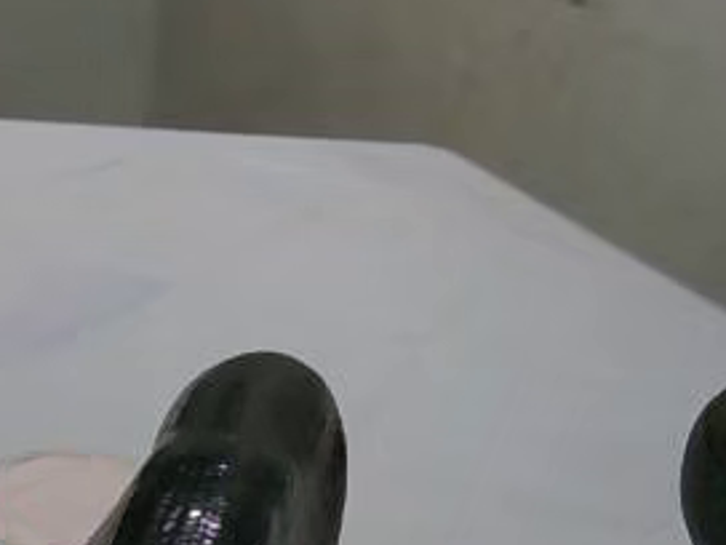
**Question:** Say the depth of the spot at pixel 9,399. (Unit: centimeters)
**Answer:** about 37.2cm

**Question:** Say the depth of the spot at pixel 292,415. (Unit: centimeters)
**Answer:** about 8.9cm

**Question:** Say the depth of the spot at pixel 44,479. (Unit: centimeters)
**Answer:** about 33.1cm

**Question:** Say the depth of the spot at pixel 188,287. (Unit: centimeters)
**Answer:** about 49.3cm

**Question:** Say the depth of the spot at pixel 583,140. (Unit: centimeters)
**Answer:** about 88.6cm

